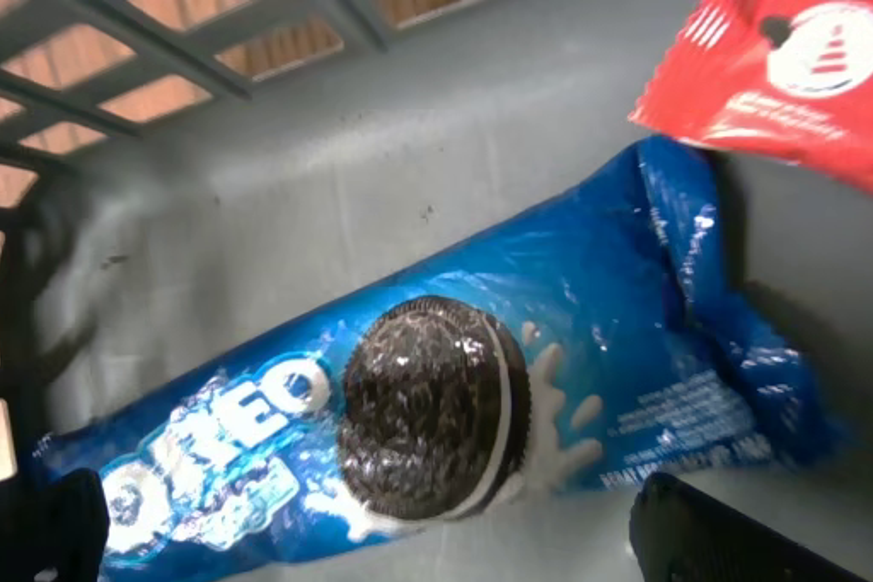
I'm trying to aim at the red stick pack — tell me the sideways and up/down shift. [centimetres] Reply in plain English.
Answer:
The move is 7.2 cm right and 6.6 cm up.
